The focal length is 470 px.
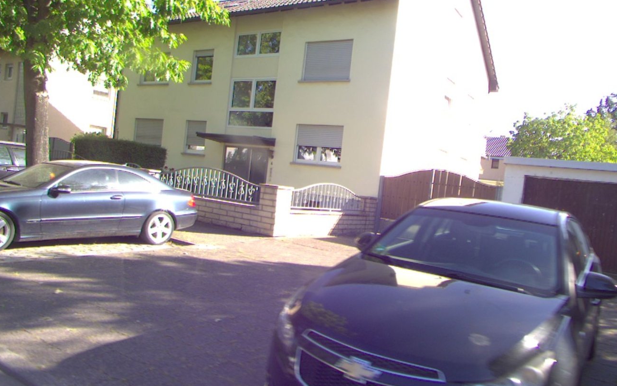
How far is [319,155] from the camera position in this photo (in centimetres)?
1628

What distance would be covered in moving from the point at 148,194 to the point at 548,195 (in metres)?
9.77

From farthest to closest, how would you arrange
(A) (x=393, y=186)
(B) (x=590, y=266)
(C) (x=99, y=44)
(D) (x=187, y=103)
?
(D) (x=187, y=103) → (A) (x=393, y=186) → (C) (x=99, y=44) → (B) (x=590, y=266)

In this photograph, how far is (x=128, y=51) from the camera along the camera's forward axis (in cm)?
1093

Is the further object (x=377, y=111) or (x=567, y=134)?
(x=567, y=134)

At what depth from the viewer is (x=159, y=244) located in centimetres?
914

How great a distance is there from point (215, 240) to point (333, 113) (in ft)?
24.8

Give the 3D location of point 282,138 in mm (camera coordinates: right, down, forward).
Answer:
(-877, -1876, 17102)

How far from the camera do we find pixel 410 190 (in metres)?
14.1

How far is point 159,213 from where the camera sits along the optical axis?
9.16 m

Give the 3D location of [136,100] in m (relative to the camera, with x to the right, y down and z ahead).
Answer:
(-7.68, -4.01, 22.17)

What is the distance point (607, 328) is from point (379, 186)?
9.29 meters

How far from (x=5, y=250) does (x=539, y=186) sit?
11719 millimetres

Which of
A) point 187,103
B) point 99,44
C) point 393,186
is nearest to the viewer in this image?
point 99,44

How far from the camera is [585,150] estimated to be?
41517 mm

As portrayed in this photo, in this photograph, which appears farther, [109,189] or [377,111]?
[377,111]

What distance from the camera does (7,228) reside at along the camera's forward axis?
7.24 meters

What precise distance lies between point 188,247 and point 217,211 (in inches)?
126

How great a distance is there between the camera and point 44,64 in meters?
10.2

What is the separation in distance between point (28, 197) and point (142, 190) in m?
2.05

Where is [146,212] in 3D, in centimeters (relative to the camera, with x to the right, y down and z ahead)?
(-295, 34, 895)

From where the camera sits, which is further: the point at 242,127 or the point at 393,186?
the point at 242,127

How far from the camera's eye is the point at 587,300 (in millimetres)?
2927
